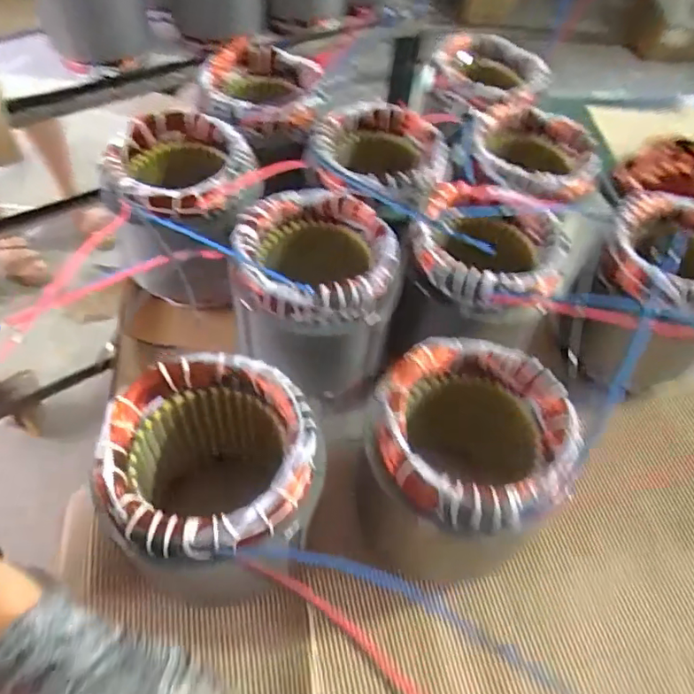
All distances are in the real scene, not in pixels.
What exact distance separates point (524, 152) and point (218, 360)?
0.455m

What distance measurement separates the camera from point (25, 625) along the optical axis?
24.3cm

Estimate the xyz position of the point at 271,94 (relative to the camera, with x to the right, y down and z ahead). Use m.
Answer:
(-0.094, -0.313, 0.670)

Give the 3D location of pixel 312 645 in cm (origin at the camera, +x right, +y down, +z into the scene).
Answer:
(-2.7, 23.6, 42.7)

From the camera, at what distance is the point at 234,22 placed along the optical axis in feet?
3.874

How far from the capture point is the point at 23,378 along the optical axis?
1.187 metres

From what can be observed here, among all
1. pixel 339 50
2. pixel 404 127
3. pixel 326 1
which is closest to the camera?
pixel 404 127

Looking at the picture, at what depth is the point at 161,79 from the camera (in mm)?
828

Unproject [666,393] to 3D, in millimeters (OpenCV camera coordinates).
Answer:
(341, 50, 578)

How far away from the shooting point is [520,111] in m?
0.613

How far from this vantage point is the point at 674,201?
54.1 cm

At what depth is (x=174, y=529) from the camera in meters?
0.318

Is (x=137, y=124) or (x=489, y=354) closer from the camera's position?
(x=489, y=354)

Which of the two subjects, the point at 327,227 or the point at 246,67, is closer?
the point at 327,227

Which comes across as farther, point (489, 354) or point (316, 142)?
point (316, 142)

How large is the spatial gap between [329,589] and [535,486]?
20.3 cm

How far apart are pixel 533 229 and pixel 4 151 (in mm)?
701

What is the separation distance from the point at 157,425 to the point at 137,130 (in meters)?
0.322

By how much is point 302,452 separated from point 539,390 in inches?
7.29

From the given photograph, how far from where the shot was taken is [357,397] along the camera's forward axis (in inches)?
21.84

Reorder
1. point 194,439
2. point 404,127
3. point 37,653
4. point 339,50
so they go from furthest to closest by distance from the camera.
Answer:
point 339,50, point 404,127, point 194,439, point 37,653

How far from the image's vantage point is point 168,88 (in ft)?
2.806

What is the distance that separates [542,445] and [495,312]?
0.126 metres
